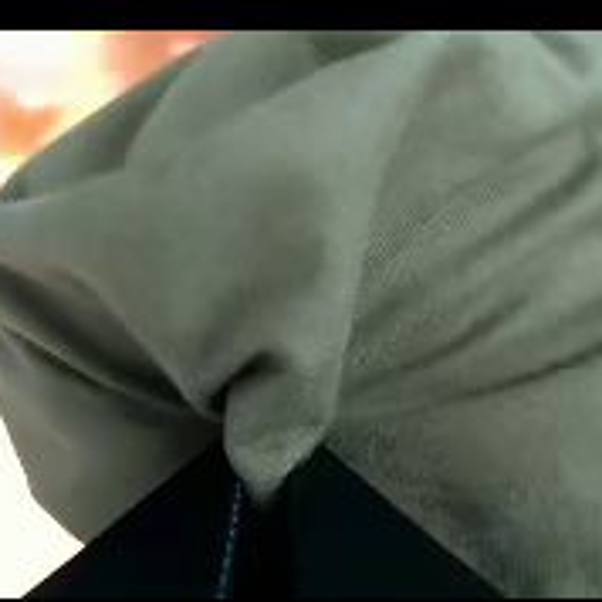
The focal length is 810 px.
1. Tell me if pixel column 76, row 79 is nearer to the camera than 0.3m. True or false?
true
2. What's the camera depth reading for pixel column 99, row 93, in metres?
Pixel column 99, row 93 sits about 0.225m away.
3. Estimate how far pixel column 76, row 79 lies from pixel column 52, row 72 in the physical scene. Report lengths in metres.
Best guess: 0.007m.
